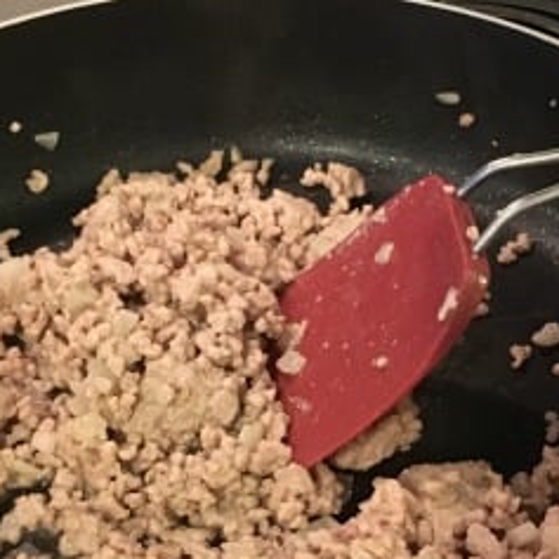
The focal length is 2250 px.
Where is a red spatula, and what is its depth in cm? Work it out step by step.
Position in the image: (378, 314)
Opposite edges: (291, 449), (456, 192)
Size in the image = sqrt((456 - 291)^2 + (449 - 192)^2) = 305 px
Actual size: about 8.5 cm
Depth = focal length * actual size / size in the image = 2250 * 8.5 / 305 = 62.7 cm
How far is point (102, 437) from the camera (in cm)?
61.4
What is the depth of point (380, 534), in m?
0.58
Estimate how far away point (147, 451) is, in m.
0.62
